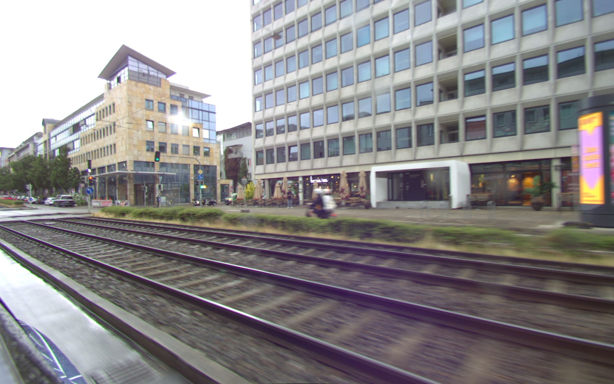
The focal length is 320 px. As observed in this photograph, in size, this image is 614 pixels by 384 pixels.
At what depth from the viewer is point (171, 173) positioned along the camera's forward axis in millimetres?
55115

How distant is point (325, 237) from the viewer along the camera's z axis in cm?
985

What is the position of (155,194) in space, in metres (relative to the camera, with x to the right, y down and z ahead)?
(-24.19, 0.55, 52.63)

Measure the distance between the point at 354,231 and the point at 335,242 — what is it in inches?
29.6

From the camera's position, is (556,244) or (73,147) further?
(73,147)

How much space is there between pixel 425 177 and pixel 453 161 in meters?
2.45

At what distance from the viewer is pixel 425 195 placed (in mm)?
25398

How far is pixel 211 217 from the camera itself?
47.5 ft

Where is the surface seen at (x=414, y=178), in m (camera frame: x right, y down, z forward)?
(9.12, -0.99, 25.93)

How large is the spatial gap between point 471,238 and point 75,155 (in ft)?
262

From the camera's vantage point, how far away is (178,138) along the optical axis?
184ft

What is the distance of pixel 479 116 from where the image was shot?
2387 centimetres

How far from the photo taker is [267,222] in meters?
12.1

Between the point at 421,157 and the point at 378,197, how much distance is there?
477 cm

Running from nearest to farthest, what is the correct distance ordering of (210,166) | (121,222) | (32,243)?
(32,243)
(121,222)
(210,166)

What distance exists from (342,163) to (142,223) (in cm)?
1944

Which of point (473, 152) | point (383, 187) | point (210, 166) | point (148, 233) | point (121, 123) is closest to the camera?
point (148, 233)

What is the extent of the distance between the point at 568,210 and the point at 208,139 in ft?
180

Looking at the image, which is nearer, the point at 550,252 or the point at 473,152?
the point at 550,252

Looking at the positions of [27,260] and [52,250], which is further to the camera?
[52,250]

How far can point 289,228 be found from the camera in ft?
36.5

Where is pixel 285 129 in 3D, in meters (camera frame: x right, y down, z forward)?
(-1.99, -6.85, 36.79)

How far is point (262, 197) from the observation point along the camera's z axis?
37805 millimetres
